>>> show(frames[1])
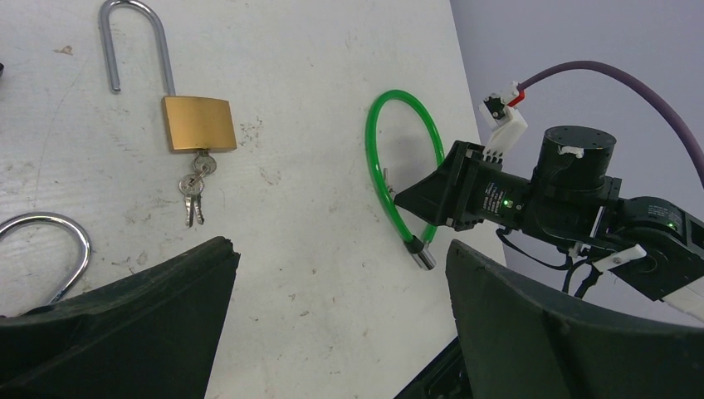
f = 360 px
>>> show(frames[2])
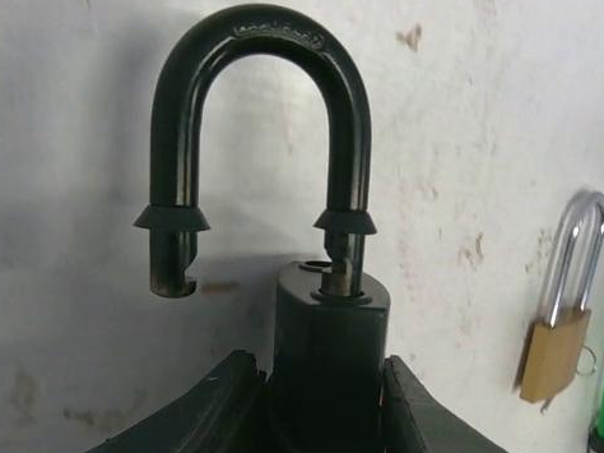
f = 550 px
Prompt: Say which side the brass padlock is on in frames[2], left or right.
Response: Right

